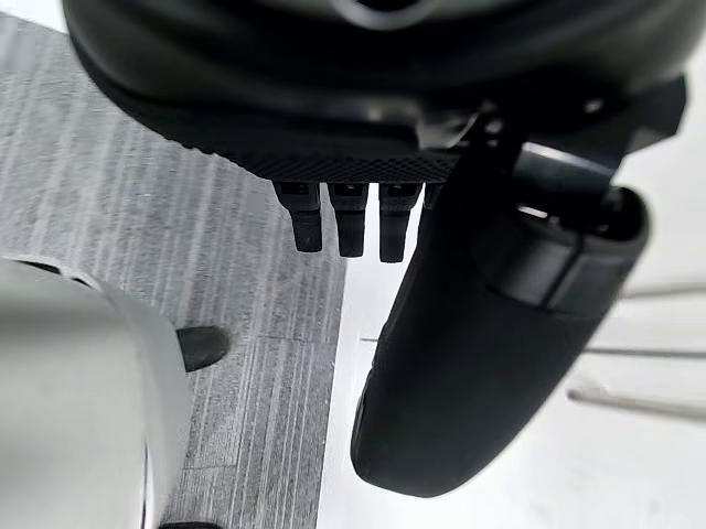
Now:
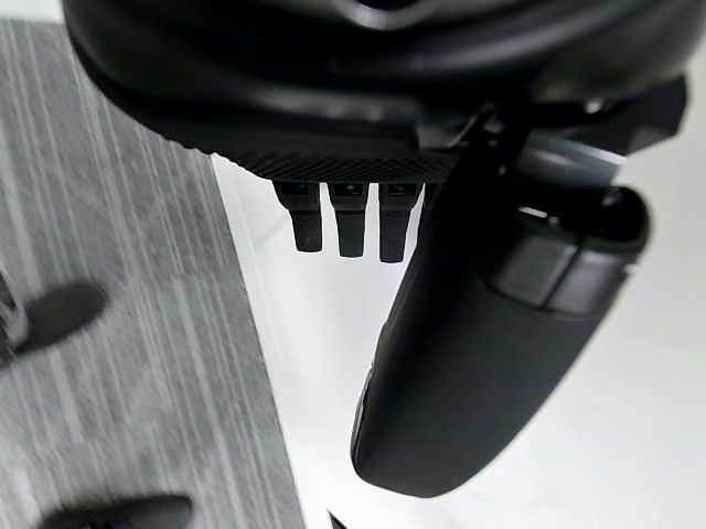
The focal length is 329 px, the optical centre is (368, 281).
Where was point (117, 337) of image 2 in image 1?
[221, 379]
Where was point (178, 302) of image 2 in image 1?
[277, 363]
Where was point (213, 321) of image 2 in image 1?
[298, 390]
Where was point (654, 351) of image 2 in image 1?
out of view
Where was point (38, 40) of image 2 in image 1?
hidden
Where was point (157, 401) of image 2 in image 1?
[226, 450]
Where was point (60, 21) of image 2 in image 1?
hidden
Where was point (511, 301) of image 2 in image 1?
on the gripper
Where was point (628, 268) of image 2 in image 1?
on the gripper
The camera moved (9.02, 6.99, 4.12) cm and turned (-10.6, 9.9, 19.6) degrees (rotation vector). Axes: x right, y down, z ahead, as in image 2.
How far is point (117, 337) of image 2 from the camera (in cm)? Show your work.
Same point in image 1: (221, 379)
Lens distortion: small
Without the rotation = (221, 379) rotated by (10.6, -9.9, -19.6) degrees = (192, 376)
Disparity in x = 192 - 117 = 75 px
Pixels from centre = 192 - 368 = -176 px
Depth = (focal length * move right - pixels from centre * move ahead) / disparity = (329 * 9.02 - (-176) * 4.12) / 75 = (2967.58 - (-725.12)) / 75 = 3692.7 / 75 = 49.2 cm
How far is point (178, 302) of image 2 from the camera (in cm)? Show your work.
Same point in image 1: (277, 363)
Lens distortion: small
Without the rotation = (277, 363) rotated by (10.6, -9.9, -19.6) degrees = (242, 340)
Disparity in x = 242 - 178 = 64 px
Pixels from centre = 242 - 368 = -126 px
Depth = (focal length * move right - pixels from centre * move ahead) / disparity = (329 * 9.02 - (-126) * 4.12) / 64 = (2967.58 - (-519.12)) / 64 = 3486.7 / 64 = 54.5 cm
